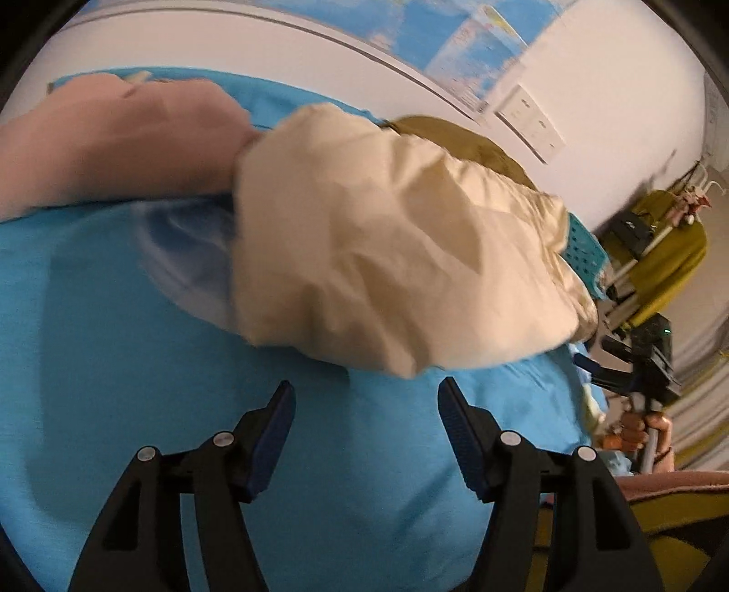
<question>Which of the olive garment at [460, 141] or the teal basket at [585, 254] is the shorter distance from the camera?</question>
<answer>olive garment</answer>
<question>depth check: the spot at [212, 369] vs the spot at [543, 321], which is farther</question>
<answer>spot at [543, 321]</answer>
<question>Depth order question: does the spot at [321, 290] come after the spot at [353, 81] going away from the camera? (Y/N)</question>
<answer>N.</answer>
